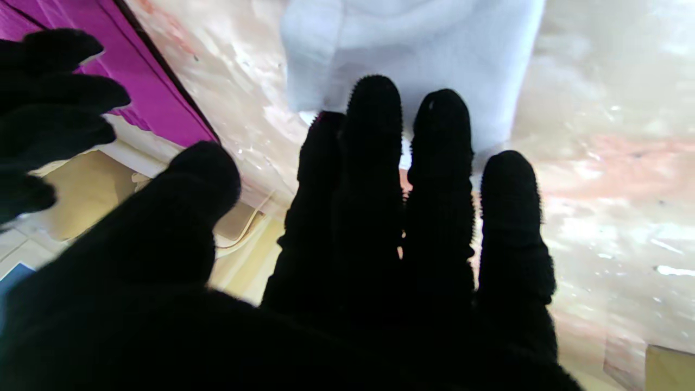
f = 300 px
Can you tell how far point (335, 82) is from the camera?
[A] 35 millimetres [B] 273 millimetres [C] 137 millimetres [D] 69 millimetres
C
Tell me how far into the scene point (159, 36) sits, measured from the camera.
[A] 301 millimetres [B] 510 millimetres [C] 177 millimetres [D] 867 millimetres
C
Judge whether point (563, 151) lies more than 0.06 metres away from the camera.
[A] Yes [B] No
A
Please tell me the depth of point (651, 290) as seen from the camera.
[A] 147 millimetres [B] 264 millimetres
A
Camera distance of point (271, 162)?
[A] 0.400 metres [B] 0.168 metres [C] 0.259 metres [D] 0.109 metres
C
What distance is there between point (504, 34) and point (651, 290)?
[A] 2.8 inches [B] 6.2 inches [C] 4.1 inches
B
